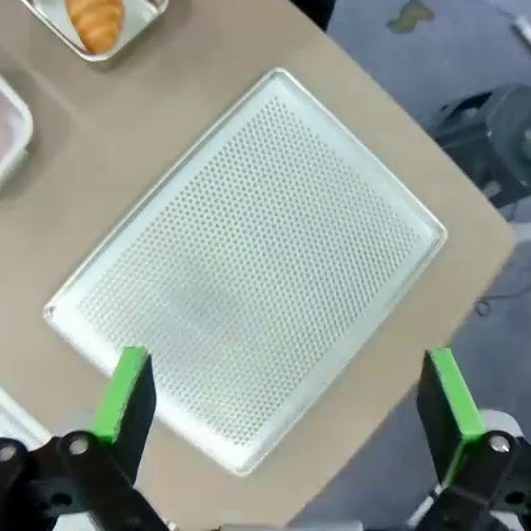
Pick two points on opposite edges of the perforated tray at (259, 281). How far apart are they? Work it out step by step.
Real size ≈ 30.7 cm
Edges: (156, 187), (348, 361)
Size in the image = sqrt((348 - 156)^2 + (361 - 187)^2) = 259 px
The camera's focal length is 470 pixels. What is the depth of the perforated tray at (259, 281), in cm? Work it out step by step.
Depth = focal length * real size / size in the image = 470 * 30.7 / 259 = 55.7 cm
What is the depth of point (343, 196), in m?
0.573
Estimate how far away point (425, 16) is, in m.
1.632
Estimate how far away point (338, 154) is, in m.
0.574
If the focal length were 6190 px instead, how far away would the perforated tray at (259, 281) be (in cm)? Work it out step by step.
Depth = focal length * real size / size in the image = 6190 * 30.7 / 259 = 733.7 cm
